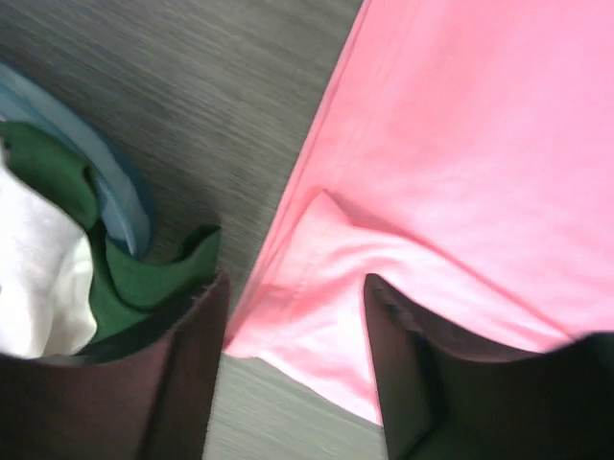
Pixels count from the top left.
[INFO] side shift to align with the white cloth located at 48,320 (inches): 4.4 to the left
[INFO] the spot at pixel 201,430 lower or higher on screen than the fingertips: lower
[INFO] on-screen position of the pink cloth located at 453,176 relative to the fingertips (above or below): above
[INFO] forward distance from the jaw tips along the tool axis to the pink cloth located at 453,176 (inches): 3.1
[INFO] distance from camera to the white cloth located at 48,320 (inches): 6.5
